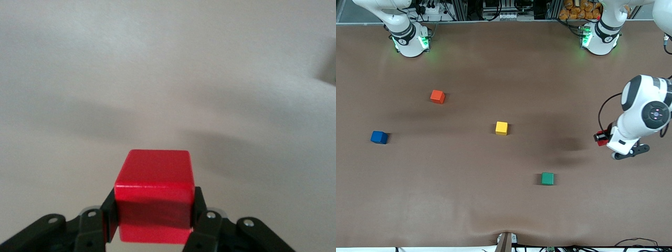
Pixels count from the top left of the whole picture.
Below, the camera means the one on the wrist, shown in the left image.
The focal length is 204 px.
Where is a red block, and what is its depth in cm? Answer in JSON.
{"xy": [153, 196], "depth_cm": 12.3}
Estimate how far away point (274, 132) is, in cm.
28.9
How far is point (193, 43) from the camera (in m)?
0.267
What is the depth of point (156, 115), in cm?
29.9
